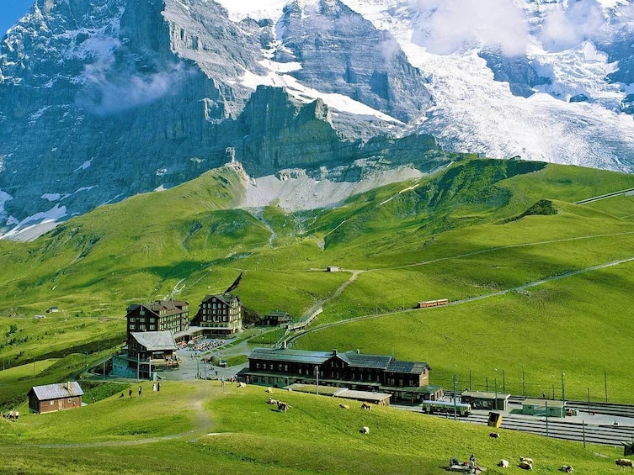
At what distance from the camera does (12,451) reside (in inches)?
1954

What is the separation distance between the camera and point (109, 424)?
73837 mm

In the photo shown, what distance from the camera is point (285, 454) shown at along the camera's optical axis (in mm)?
57578

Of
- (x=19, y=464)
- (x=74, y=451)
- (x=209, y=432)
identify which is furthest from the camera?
(x=209, y=432)

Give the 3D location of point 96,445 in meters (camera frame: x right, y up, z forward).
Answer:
(-19.10, -18.05, 58.21)

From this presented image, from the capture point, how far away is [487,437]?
7579 cm

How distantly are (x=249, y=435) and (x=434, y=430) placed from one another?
75.6 feet

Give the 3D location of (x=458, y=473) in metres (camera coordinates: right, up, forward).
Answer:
(11.49, -19.31, 56.10)

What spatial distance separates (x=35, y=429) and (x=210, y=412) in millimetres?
20500

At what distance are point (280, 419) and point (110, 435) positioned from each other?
18983 millimetres

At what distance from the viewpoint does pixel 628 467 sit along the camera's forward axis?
68.2 m

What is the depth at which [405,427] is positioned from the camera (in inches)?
2995

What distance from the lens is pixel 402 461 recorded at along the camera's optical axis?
2338 inches

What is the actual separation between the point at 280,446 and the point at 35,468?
2325 cm

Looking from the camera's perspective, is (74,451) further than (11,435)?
No

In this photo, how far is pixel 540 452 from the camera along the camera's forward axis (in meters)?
72.9

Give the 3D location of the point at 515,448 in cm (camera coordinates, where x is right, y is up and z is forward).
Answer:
(2088, -2231, 7282)

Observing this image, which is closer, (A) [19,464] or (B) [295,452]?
(A) [19,464]

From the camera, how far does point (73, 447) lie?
55.6 meters

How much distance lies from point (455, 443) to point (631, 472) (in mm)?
16447

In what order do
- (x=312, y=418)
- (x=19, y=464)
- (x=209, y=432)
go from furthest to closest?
(x=312, y=418) → (x=209, y=432) → (x=19, y=464)

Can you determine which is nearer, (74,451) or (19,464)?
(19,464)

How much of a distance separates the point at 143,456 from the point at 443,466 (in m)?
25.2
